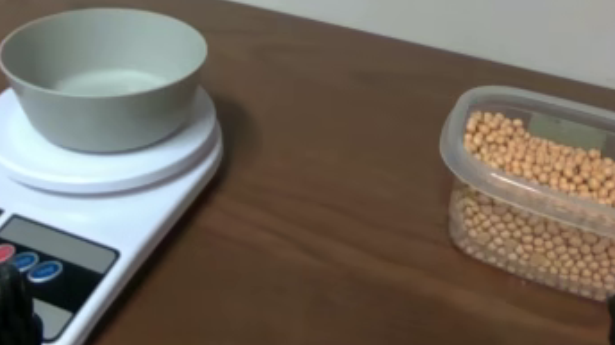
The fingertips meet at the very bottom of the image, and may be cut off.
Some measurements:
how much do we shift the wrist sideways to center the fingers on the white scale at 8,199
Use centimeters. Roughly is fine.

17 cm to the left

Robot self-check: advance 9 cm in gripper direction; still short of the white scale at 8,199?

Yes

